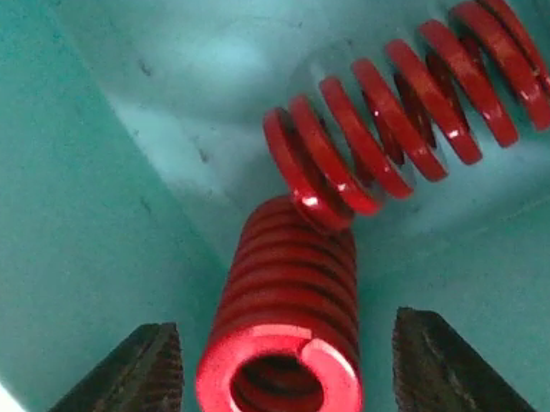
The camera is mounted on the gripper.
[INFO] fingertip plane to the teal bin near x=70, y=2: 0.057 m.
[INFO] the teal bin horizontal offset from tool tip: Left by 0.048 m.
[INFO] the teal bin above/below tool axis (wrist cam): Up by 0.046 m.
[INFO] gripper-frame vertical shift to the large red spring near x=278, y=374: Down by 0.015 m.
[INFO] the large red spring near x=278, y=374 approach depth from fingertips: 0.006 m.
